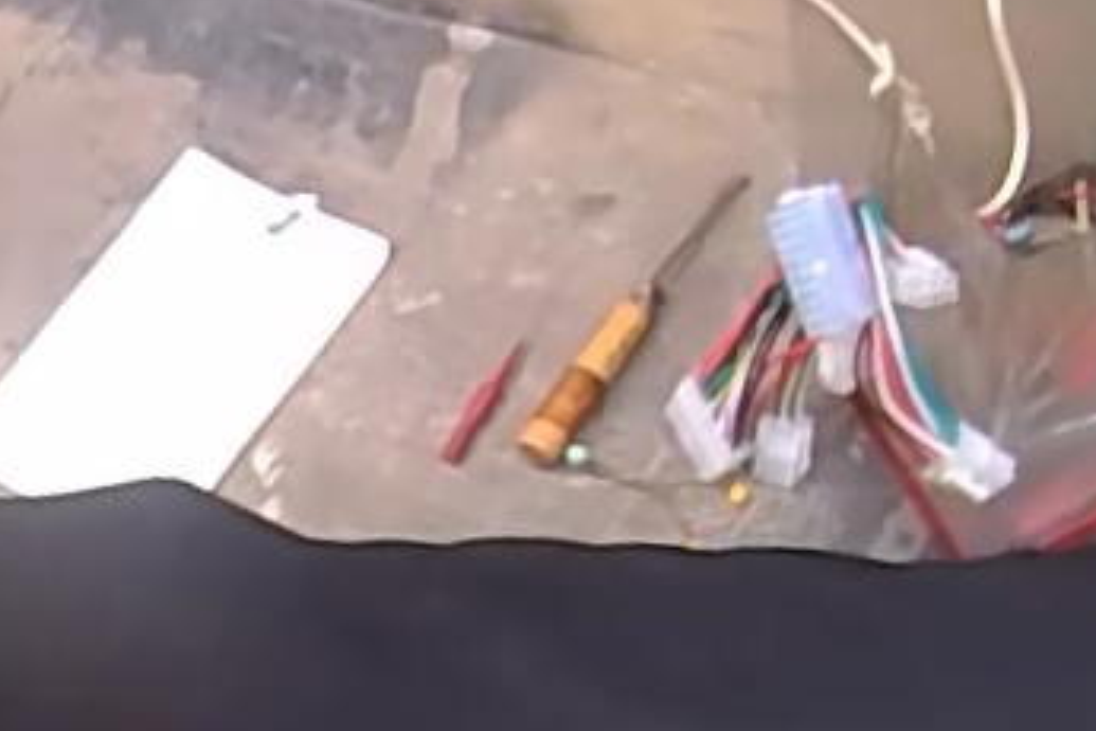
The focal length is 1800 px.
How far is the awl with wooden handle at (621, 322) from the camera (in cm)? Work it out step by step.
Edge pixels: (730, 178), (531, 463)
True size ≈ 13.1 cm
Size in pixels = √((730 - 531)² + (463 - 178)²) = 348 px
Distance from the camera = focal length × true size / size in pixels = 1800 × 13.1 / 348 = 67.8 cm
